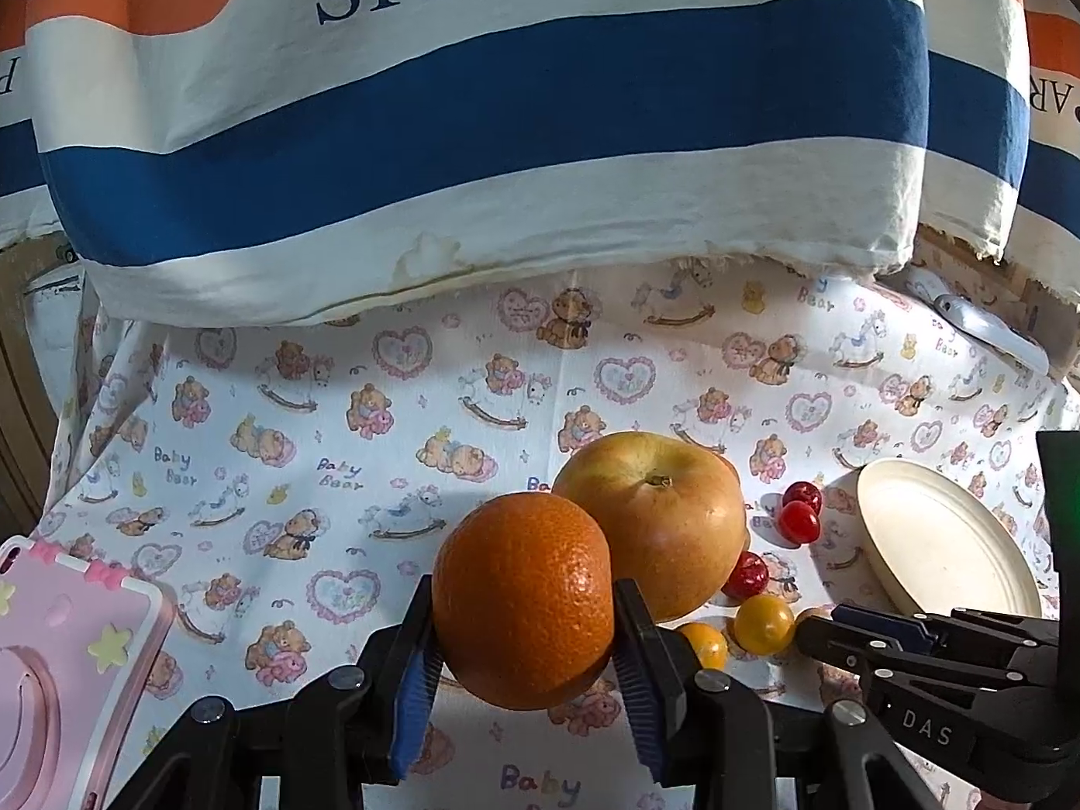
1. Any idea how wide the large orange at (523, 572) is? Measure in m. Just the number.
0.04
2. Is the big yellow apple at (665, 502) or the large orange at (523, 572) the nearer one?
large orange
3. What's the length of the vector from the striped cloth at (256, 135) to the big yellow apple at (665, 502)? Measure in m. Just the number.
0.23
